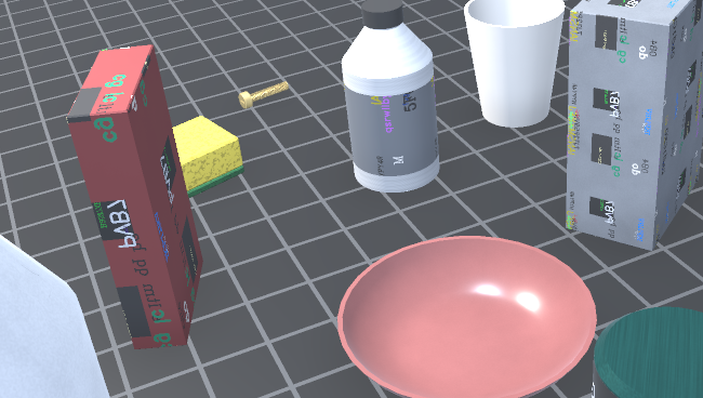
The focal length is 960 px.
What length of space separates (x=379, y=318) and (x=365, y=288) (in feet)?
0.068

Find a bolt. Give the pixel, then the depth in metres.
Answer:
(263, 93), 0.886 metres

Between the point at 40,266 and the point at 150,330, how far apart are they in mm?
339

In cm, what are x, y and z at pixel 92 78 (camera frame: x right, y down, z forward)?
(-15.2, -7.1, 56.4)

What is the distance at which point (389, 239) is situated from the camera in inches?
27.15

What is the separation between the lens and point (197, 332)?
626 millimetres

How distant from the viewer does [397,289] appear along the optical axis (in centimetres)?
61.7

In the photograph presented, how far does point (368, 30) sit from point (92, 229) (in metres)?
0.260

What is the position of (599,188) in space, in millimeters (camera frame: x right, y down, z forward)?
(167, -7, 644)

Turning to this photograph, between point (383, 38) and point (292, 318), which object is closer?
point (292, 318)

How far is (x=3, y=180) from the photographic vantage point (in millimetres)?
819

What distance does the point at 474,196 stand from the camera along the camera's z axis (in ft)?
2.378

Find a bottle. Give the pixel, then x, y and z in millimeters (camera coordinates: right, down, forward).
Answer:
(390, 102), at (29, -70, 697)

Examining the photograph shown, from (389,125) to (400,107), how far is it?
0.055 ft

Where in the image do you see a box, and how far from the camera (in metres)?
(638, 97), 0.593 metres

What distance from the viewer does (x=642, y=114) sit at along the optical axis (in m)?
0.597

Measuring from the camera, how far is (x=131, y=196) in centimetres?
55.4

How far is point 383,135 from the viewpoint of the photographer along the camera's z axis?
71.3cm

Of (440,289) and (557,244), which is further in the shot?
(557,244)
